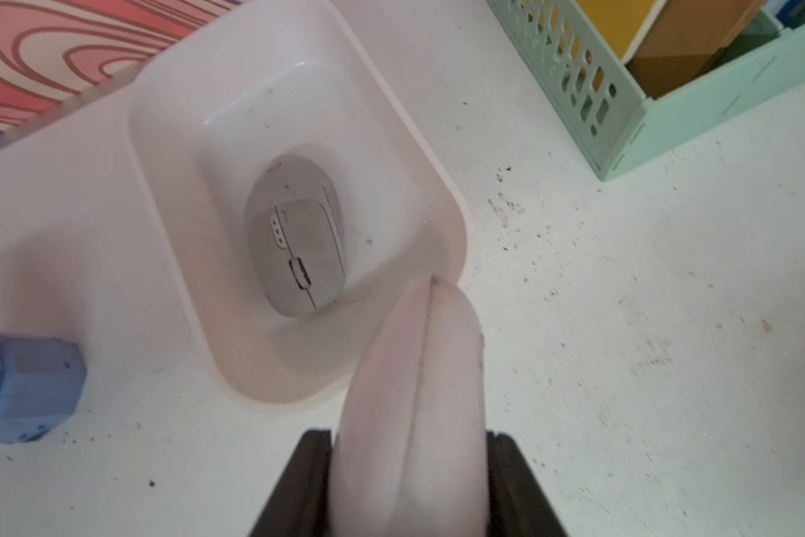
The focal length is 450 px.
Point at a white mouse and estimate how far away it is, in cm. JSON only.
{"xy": [294, 211], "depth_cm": 28.7}
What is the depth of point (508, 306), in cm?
29.1
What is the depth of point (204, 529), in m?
0.27
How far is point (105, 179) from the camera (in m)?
0.36
